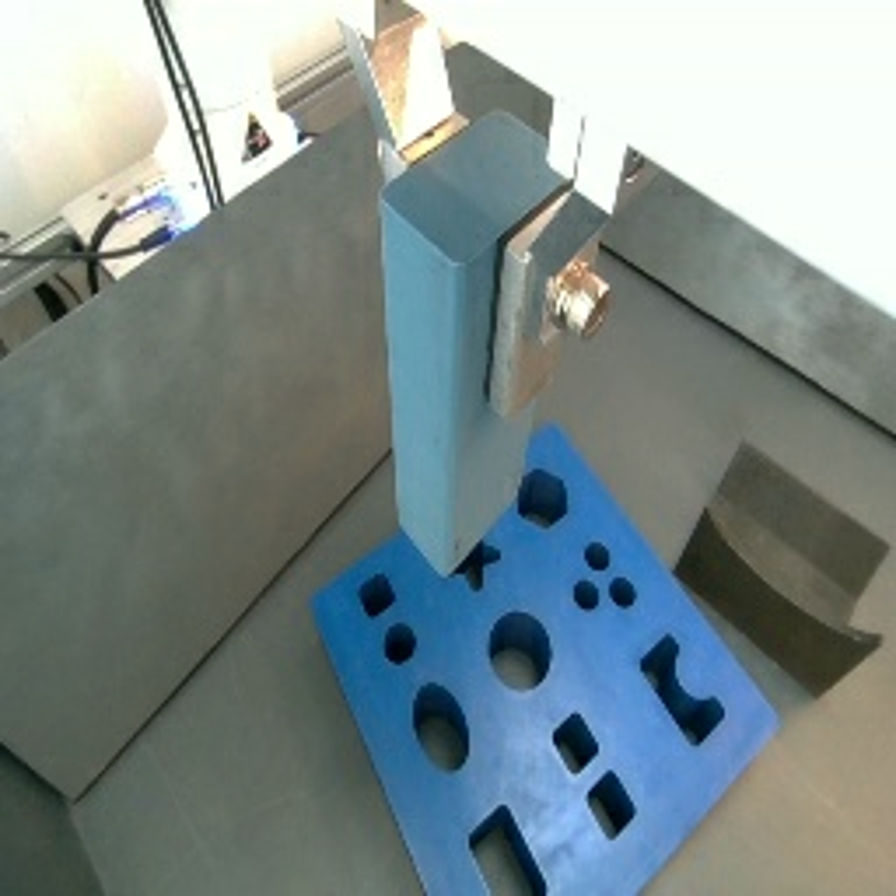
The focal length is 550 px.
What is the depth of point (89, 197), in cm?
64.7
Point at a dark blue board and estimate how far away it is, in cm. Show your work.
Location: (621, 719)
Edges: (390, 804), (681, 591)
Apparent size = sqrt((681 - 390)^2 + (804 - 591)^2) = 361 px
Physical size ≈ 22.6 cm
Depth = focal length * physical size / apparent size = 550 * 22.6 / 361 = 34.4 cm
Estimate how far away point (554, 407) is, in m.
0.535
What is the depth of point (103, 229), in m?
0.584
